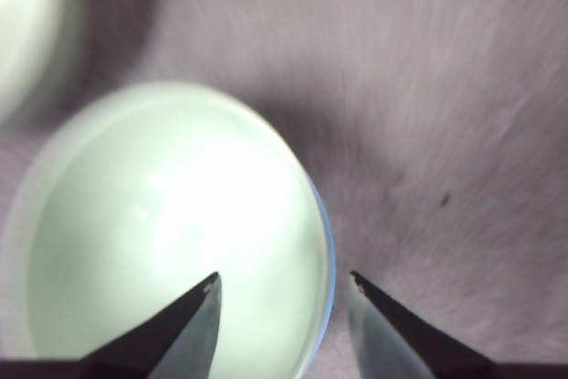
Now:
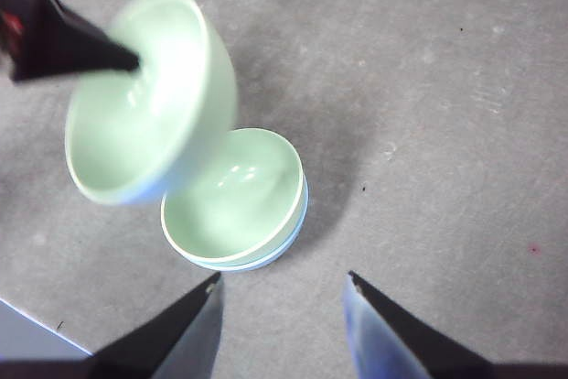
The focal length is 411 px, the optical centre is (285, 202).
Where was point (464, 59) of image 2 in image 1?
out of view
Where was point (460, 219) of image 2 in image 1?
out of view
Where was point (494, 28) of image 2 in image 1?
out of view
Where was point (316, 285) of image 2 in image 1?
out of view
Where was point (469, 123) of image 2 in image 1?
out of view
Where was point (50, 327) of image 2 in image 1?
out of view
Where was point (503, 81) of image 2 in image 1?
out of view
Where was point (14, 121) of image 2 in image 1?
out of view
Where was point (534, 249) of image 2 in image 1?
out of view
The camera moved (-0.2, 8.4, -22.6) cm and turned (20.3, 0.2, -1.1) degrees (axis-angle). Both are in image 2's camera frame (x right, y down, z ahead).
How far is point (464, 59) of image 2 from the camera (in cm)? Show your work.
In image 1: out of view, so can't triangulate
Estimated depth ≈ 46.6 cm
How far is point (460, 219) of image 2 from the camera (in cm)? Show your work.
In image 1: out of view, so can't triangulate
Estimated depth ≈ 38.7 cm
